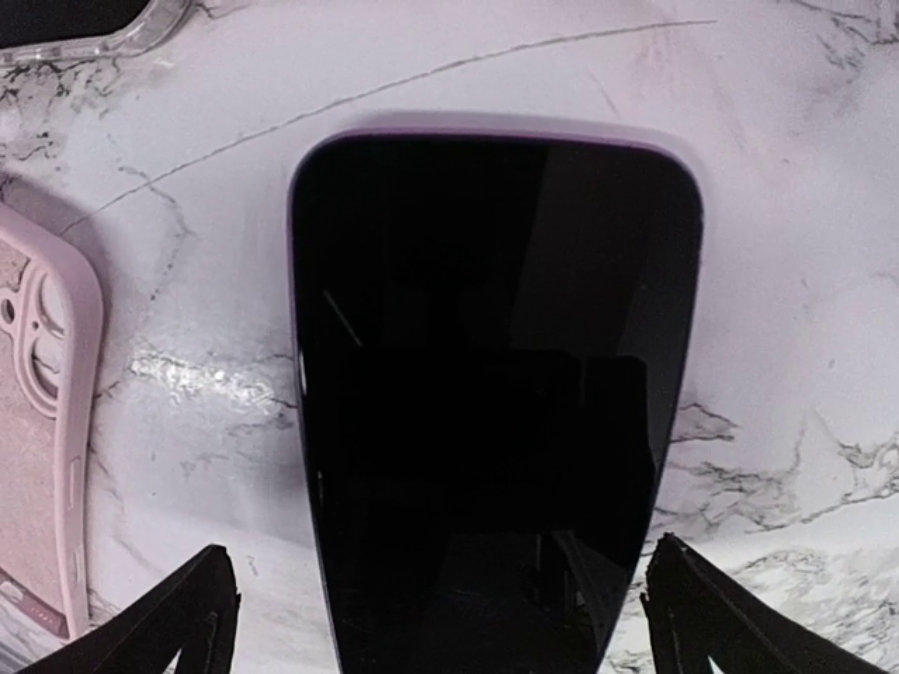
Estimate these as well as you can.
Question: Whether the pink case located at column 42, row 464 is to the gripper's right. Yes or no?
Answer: No.

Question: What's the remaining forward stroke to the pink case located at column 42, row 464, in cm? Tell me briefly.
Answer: Approximately 1.3 centimetres.

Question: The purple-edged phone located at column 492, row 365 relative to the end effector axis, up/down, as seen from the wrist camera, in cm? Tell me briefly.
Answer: 4.5 centimetres up in the tool frame.

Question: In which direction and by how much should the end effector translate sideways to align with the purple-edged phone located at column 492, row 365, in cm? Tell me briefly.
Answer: Something like 0.9 centimetres right.

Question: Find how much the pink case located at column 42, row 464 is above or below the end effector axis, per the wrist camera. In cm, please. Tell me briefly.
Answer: 1.2 centimetres up.

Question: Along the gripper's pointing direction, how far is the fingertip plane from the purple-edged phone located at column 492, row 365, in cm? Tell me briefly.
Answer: 1.3 centimetres along the approach axis.

